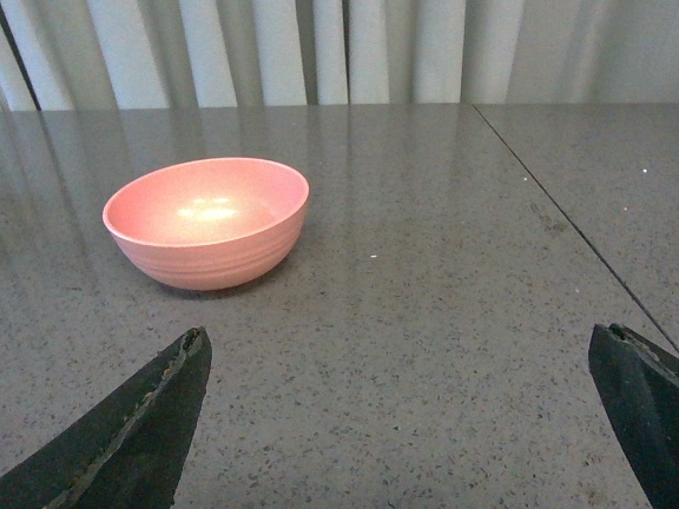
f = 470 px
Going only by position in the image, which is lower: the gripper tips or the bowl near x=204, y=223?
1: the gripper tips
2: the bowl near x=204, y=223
1
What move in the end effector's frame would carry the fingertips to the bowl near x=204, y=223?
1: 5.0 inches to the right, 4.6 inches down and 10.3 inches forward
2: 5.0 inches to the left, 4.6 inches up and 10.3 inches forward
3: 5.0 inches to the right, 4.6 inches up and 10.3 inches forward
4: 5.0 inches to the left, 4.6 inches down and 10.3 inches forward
4
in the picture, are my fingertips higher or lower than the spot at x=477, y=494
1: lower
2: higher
2
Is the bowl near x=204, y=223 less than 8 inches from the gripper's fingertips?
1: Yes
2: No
2
